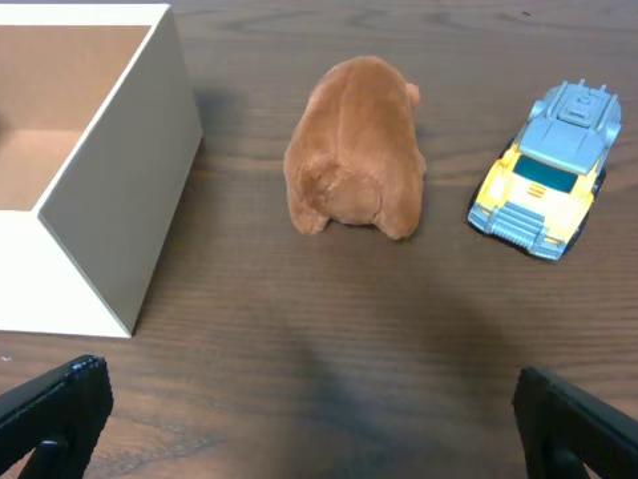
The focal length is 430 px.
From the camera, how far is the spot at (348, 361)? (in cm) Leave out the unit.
23.0

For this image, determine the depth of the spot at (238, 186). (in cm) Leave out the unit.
31.3

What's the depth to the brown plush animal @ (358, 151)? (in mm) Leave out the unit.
232

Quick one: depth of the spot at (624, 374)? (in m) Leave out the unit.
0.224

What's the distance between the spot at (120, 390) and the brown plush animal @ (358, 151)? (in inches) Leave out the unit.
6.9

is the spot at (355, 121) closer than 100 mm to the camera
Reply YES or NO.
NO

